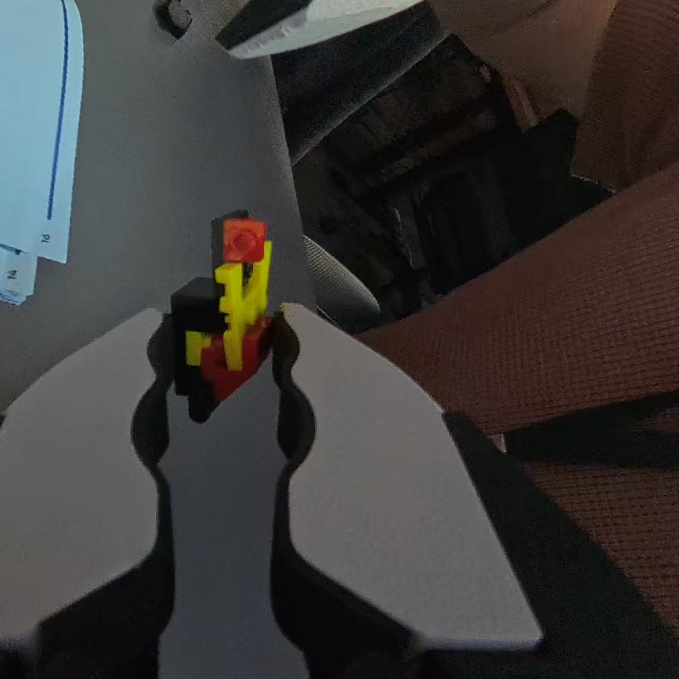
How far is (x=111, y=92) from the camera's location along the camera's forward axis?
232 mm

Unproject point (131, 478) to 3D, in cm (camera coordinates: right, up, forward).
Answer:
(-2.9, -1.9, 7.6)

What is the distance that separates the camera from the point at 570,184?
1.86 m

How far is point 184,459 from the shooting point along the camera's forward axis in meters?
0.20

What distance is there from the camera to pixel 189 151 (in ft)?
0.89

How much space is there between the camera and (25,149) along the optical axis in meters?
0.16

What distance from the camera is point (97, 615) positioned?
6.1 centimetres

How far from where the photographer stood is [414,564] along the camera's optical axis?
73 mm

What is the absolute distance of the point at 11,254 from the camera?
152mm

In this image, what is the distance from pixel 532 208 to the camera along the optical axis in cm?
196.1

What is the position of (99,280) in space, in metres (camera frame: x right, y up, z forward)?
(-0.083, 0.020, 0.189)

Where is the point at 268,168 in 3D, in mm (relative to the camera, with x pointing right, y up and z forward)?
(-45, 100, 343)

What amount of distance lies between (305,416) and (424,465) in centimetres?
1.9
